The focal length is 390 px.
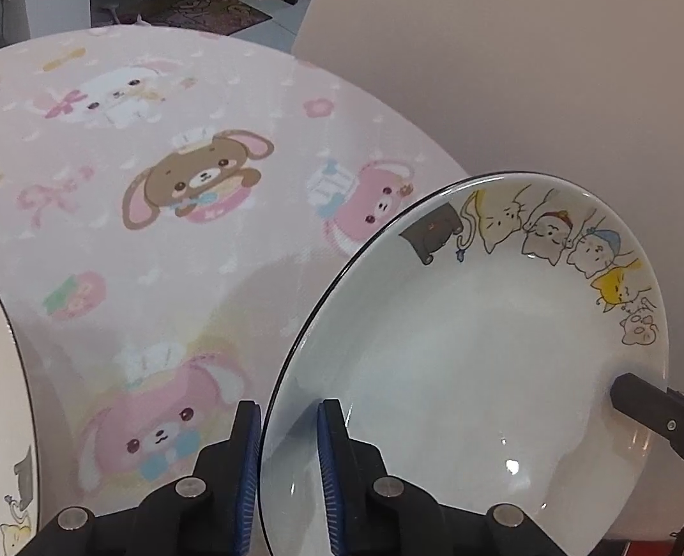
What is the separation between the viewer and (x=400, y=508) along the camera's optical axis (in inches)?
2.72

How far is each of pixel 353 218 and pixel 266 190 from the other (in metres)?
0.053

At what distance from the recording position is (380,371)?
0.432 ft

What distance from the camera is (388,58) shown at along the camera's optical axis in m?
0.384

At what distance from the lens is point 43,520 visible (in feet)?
0.342

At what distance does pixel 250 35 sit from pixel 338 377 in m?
1.683

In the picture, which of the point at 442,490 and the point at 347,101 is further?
the point at 347,101

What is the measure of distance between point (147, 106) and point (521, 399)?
0.261 metres

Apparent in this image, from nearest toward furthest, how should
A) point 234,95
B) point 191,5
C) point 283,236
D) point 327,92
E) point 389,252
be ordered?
1. point 389,252
2. point 283,236
3. point 234,95
4. point 327,92
5. point 191,5

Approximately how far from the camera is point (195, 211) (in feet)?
0.627

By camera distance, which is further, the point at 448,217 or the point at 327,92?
the point at 327,92

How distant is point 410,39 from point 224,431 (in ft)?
1.290

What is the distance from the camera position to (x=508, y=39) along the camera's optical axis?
0.291 metres

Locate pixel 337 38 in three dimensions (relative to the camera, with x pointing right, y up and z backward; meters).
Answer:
(0.004, 0.280, -0.397)

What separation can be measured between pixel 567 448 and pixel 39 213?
0.294 meters

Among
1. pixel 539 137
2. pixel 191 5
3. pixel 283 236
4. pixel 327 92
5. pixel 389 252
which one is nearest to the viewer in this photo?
pixel 389 252

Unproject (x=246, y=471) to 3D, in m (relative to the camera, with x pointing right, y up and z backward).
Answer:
(-0.021, -0.045, -0.082)

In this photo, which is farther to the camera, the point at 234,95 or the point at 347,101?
the point at 347,101

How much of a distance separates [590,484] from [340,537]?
0.551ft

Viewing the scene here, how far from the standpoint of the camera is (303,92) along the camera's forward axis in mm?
261

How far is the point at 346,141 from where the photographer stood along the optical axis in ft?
0.831

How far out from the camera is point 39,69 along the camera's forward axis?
0.190 m

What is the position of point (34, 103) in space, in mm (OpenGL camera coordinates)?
(-194, 122, -179)
